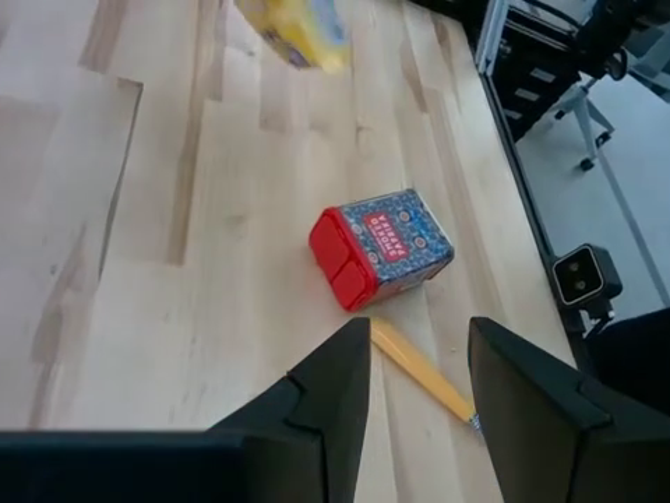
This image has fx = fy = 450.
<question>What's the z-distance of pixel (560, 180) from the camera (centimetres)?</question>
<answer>Roughly 205.6 cm from the viewpoint.</answer>
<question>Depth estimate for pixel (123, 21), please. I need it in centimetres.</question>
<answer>The depth is 38.5 cm.</answer>
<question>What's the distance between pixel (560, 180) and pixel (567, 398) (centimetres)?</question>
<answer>Somewhere around 227.7 cm.</answer>
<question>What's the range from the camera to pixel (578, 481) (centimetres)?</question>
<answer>Around 5.7 cm.</answer>
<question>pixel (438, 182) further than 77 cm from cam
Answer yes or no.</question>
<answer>No.</answer>
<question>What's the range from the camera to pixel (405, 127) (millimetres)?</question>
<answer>Maybe 450 mm.</answer>
